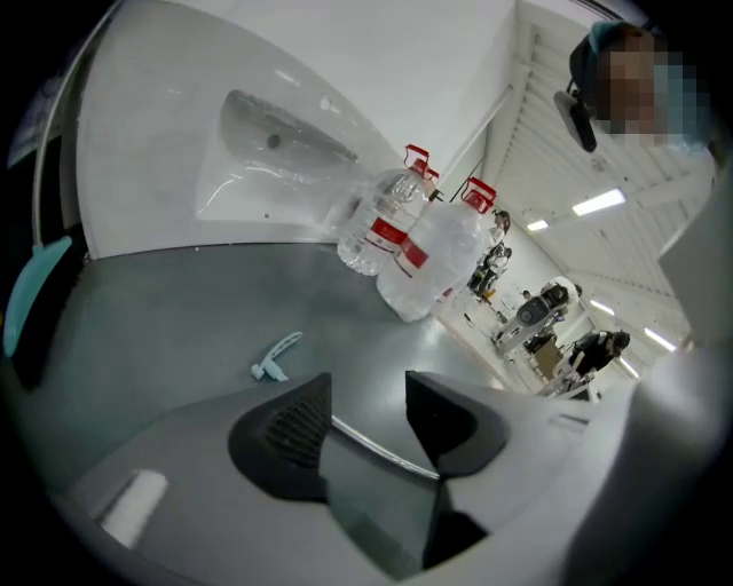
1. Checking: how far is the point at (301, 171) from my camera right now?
0.436 m
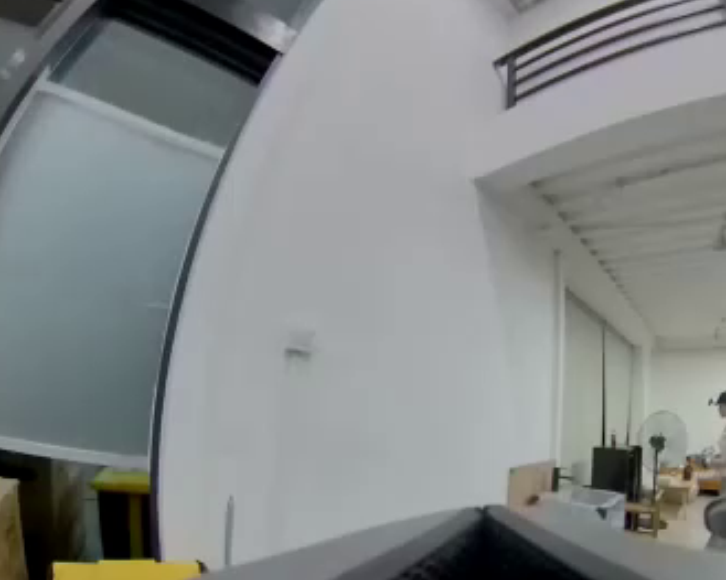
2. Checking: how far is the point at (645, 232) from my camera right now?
2.098 m
